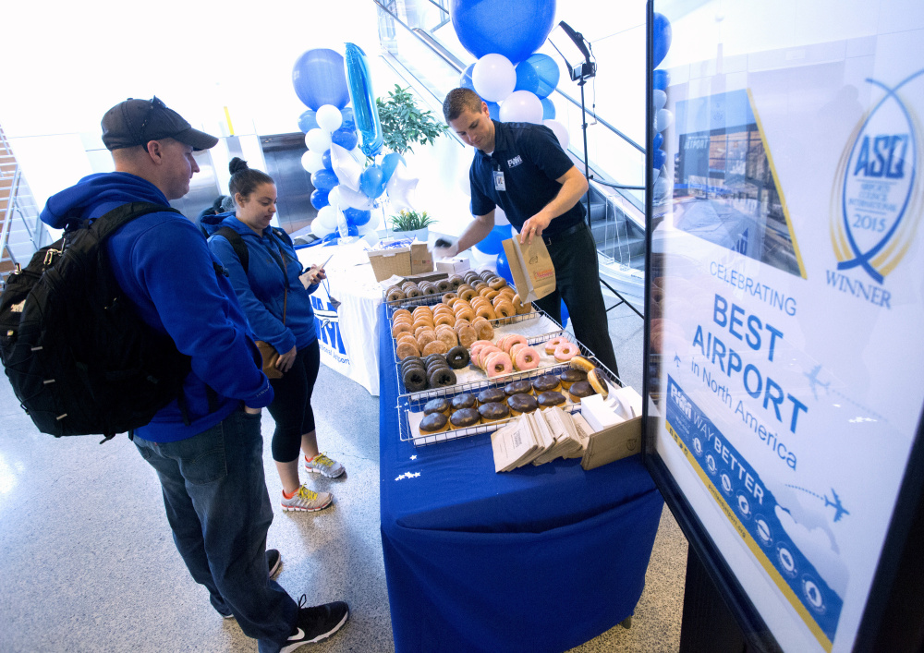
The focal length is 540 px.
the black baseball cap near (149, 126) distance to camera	4.2 ft
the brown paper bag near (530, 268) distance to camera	6.2 ft
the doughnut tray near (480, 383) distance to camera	5.5 ft
